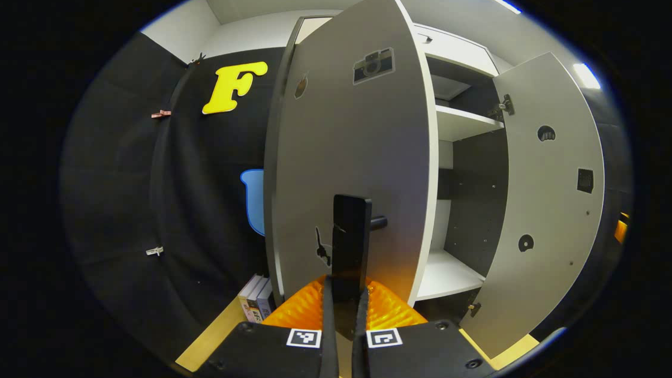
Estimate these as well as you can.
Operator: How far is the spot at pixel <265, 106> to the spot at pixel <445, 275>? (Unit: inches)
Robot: 36.7 in
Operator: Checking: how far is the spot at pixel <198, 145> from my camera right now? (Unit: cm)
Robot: 66.4 cm
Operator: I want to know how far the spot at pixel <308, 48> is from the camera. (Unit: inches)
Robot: 9.6 in
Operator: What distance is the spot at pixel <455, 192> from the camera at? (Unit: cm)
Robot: 57.0 cm
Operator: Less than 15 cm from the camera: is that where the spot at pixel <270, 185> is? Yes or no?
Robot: no
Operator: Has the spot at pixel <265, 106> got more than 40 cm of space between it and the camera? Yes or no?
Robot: yes
